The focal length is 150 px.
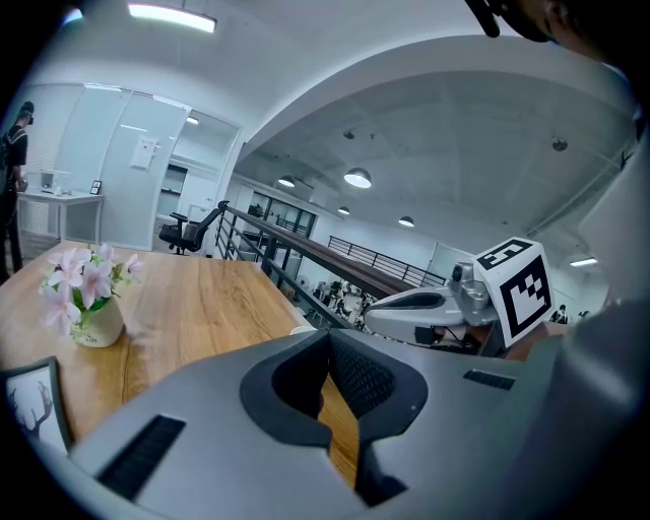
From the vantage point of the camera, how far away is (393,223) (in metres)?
5.66

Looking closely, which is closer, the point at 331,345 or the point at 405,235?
the point at 331,345

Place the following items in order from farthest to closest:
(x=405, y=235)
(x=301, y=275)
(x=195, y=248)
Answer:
(x=301, y=275) > (x=405, y=235) > (x=195, y=248)

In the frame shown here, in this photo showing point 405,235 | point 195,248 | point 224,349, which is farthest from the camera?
point 405,235

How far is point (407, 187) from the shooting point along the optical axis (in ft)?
13.81

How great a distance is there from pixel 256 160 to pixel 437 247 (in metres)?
7.50

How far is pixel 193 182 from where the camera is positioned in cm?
329.1

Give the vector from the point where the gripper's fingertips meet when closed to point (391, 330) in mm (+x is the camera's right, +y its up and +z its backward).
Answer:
(55, -17, -21)

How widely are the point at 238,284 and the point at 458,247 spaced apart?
662.4 centimetres

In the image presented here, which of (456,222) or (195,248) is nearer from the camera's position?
(195,248)

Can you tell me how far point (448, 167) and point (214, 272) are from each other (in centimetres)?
442.5

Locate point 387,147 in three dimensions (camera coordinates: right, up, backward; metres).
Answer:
(1.409, 2.465, -2.894)

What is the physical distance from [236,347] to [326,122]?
151.40 inches

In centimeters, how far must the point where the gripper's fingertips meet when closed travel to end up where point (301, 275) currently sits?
674.2

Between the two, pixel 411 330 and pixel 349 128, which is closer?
pixel 411 330

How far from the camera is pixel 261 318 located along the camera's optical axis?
0.42 meters

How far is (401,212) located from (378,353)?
20.881 feet

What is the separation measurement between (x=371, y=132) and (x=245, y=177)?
4122mm

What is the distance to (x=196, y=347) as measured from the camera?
23.6 centimetres

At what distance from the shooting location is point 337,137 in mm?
3055

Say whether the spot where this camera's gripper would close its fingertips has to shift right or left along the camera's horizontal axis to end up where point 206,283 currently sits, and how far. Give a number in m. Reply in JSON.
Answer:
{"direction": "left", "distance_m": 0.427}

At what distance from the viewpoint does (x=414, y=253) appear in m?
5.60

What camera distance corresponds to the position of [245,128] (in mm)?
2031

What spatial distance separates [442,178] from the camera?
3.11 m

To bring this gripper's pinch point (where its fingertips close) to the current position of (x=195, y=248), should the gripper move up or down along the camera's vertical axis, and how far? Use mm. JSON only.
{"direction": "up", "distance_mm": 173}

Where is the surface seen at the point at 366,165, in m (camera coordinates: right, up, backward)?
(1.150, 2.573, -3.845)

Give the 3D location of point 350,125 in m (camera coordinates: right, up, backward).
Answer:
(0.529, 2.690, -2.546)
